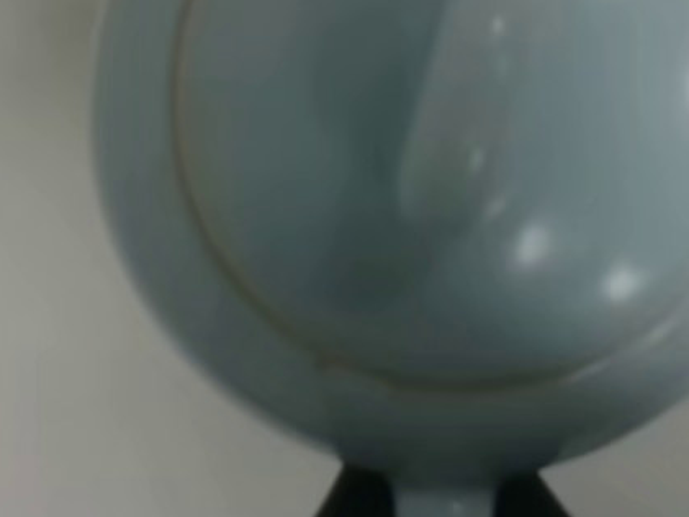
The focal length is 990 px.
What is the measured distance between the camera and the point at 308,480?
267 mm

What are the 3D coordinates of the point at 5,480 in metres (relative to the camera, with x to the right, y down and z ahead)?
(-0.099, 0.065, 0.303)

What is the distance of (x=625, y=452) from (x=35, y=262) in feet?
0.538

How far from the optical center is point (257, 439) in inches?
10.65

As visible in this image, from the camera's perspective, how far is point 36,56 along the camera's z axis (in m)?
0.261

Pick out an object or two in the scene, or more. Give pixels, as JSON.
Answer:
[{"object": "teapot", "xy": [460, 138]}]

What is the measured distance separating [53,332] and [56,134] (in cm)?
5.6

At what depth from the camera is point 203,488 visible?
0.917 feet

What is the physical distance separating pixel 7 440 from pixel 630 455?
0.177 meters

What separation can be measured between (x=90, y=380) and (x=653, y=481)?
0.501 ft

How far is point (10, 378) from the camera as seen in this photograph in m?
0.294

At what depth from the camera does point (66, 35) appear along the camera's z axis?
25.8cm

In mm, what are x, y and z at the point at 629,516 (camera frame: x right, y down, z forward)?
(68, 62, 240)

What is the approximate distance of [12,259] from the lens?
282 millimetres

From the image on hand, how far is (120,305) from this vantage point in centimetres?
27.5
